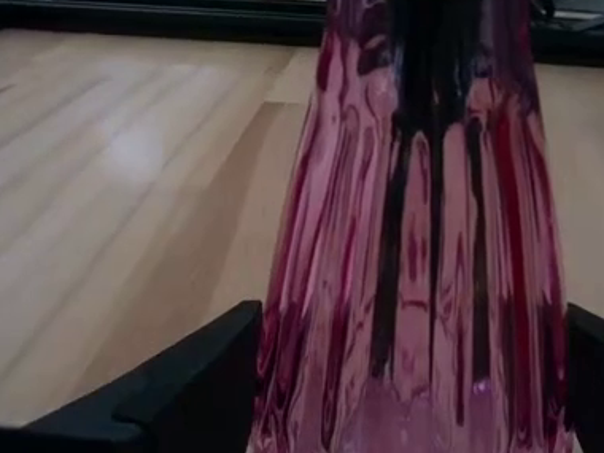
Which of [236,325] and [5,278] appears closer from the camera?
[236,325]

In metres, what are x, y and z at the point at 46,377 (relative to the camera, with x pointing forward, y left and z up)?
(0.161, 0.075, -0.045)

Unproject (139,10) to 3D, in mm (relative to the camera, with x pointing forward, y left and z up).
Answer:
(447, 132, 178)

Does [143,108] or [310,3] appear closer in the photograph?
[143,108]

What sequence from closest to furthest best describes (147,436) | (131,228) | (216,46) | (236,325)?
(147,436)
(236,325)
(131,228)
(216,46)

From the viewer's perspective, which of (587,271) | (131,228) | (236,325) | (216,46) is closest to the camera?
(236,325)

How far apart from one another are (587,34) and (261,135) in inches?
10.77

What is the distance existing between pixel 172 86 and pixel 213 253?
7.33 inches

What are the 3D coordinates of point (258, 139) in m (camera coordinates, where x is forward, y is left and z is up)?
(0.286, 0.023, 0.047)

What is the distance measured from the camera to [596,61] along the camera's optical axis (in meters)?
0.375

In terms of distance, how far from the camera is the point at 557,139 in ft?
0.910

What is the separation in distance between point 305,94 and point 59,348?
0.728 ft

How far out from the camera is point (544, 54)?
383mm

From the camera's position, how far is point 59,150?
11.08 inches

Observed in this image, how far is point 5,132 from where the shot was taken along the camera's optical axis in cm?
30.0

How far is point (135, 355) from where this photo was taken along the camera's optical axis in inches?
6.54

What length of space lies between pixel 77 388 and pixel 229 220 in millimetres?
91

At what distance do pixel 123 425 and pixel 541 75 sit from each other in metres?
0.385

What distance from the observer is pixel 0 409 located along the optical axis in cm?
15.3

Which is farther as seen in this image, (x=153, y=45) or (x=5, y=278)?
(x=153, y=45)

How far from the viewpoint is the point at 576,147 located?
0.884 ft

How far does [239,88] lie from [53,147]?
11.9 cm

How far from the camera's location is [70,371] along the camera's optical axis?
162 mm
